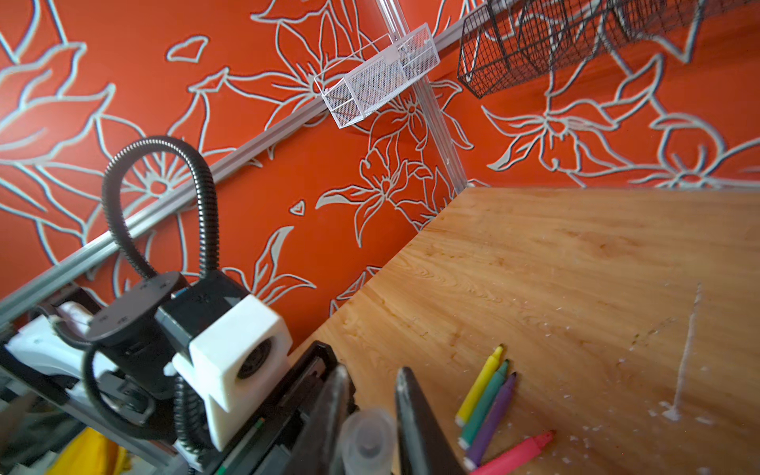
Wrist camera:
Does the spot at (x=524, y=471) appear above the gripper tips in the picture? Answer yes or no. no
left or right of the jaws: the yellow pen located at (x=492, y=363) right
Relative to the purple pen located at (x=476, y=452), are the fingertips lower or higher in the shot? higher
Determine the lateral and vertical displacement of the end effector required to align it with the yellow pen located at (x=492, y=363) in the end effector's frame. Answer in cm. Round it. right by 17 cm, down by 24 cm
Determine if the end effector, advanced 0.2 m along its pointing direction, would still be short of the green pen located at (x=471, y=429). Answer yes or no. no
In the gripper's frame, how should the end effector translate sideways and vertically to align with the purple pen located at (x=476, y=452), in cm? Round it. right by 12 cm, down by 27 cm
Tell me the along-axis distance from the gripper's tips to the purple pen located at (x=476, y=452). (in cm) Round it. roughly 10 cm
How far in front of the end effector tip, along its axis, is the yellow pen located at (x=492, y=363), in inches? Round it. roughly 8 in
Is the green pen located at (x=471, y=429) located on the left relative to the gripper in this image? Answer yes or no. no
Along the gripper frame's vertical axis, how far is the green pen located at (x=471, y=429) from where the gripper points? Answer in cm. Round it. down by 27 cm
